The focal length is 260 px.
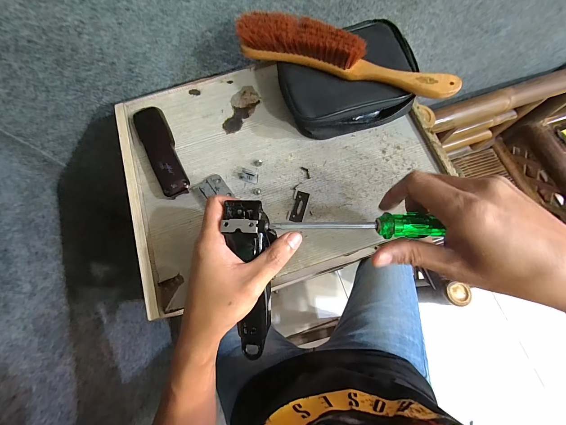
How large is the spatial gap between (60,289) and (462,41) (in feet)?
2.85

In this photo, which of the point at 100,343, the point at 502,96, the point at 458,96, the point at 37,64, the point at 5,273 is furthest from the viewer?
the point at 458,96

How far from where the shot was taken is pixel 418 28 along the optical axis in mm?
448

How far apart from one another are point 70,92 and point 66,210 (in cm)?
26.6

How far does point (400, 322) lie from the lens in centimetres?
57.2

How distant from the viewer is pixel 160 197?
33.8cm

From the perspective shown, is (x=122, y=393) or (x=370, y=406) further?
(x=122, y=393)

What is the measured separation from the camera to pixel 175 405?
0.25 meters

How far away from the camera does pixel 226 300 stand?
0.23m

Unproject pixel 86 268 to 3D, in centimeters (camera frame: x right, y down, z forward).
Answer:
(-40.4, 11.5, 53.7)

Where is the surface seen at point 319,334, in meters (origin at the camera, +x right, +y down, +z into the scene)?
(0.129, 0.434, 0.933)

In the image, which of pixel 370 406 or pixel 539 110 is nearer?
pixel 370 406

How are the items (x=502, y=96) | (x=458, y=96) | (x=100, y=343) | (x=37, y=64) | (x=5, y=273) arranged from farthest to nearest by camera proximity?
(x=458, y=96), (x=502, y=96), (x=100, y=343), (x=5, y=273), (x=37, y=64)

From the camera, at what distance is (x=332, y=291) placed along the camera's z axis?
112.7 centimetres

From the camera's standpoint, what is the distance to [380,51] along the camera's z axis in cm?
32.3

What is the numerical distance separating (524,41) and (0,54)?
89.8 cm

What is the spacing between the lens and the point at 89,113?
410 millimetres

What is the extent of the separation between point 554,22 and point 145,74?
78.5cm

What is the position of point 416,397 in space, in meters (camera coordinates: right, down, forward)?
(0.190, 0.263, 0.372)

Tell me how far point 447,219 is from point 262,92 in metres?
0.29

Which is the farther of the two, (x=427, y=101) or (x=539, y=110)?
(x=539, y=110)

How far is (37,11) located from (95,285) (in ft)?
1.53

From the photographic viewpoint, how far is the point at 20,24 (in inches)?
11.13
